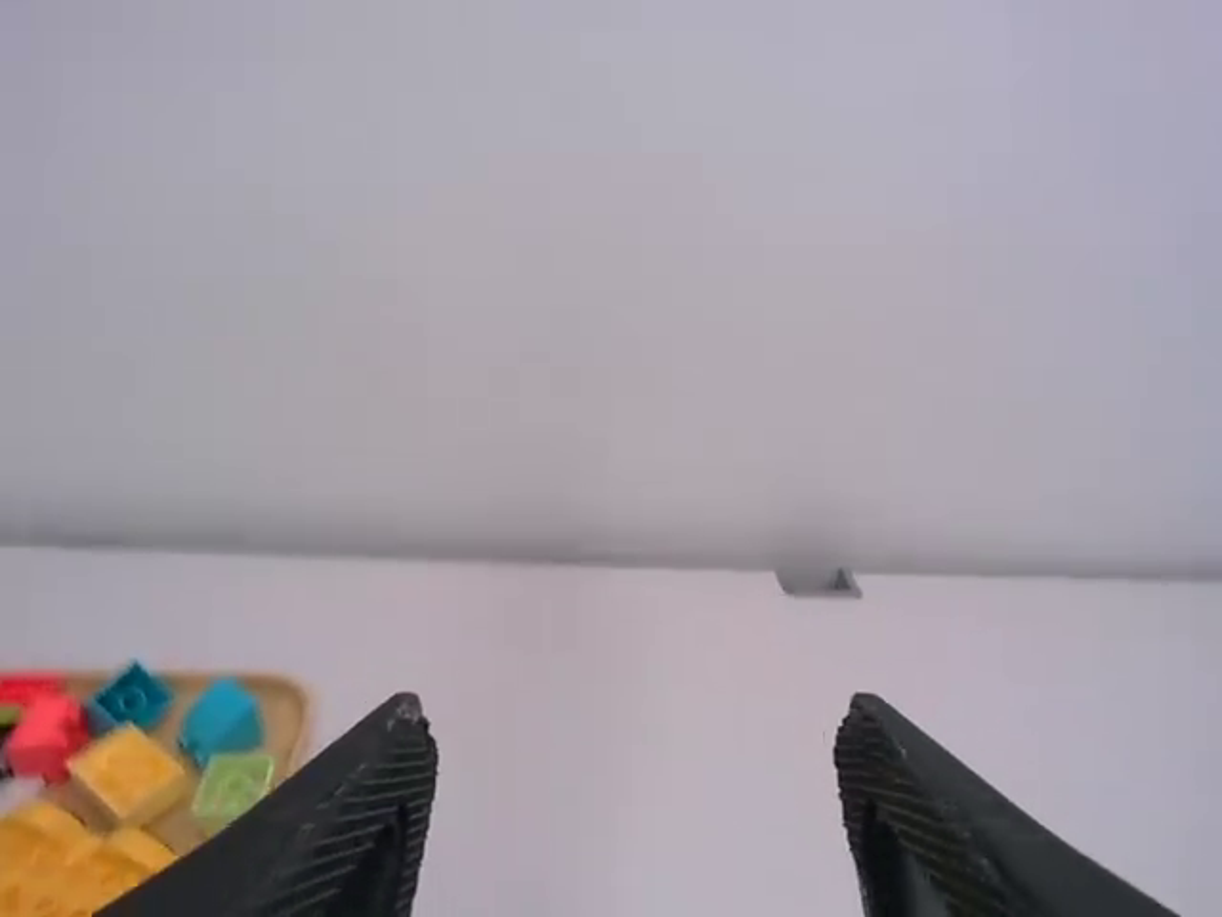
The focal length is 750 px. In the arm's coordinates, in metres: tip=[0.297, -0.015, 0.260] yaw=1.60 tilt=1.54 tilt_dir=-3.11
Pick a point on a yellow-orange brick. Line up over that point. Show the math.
Yellow-orange brick: pixel (132, 776)
Going straight down, the gripper lands: below the picture
Offset right in the picture ≈ -0.223 m
Offset up in the picture ≈ 0.188 m
Picture right, in the arm's axes = (cos(yaw), sin(yaw)) = (cos(1.60), sin(1.60)) = (-0.029, 1.000)
Picture up, in the arm's axes = (-sin(yaw), cos(yaw)) = (-1.000, -0.029)
Move = offset right · picture right + offset up · picture up = -0.223 · (-0.029, 1.000) + 0.188 · (-1.000, -0.029) = (-0.182, -0.228) m
New position = tip + move = (0.297, -0.015) + (-0.182, -0.228) = (0.115, -0.243) m
Length of the move = √((-0.182)² + (-0.228)²) = 0.292 m
Lined up before moving (within 0.02 m)? 0.292 ≥ 0.02, so no
